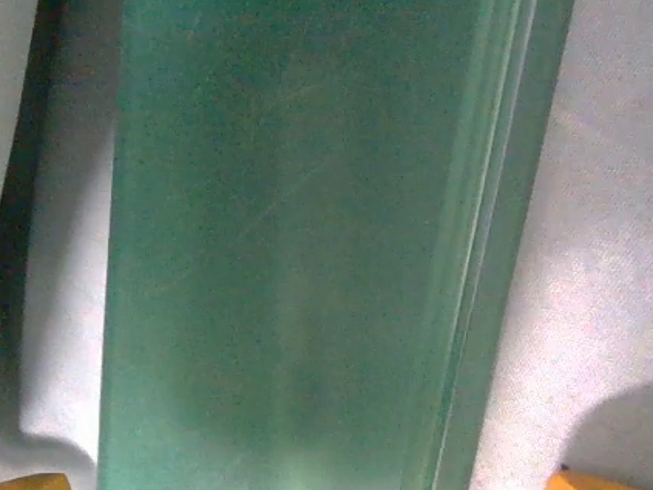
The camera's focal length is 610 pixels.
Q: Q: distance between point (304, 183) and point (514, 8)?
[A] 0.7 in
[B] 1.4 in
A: [B]
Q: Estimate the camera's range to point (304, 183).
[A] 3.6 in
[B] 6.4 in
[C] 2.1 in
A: [A]
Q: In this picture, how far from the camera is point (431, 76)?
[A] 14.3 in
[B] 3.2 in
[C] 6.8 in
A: [B]
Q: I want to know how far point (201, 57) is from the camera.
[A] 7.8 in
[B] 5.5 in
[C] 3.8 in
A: [C]
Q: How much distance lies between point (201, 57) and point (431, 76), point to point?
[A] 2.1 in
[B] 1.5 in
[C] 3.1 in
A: [B]
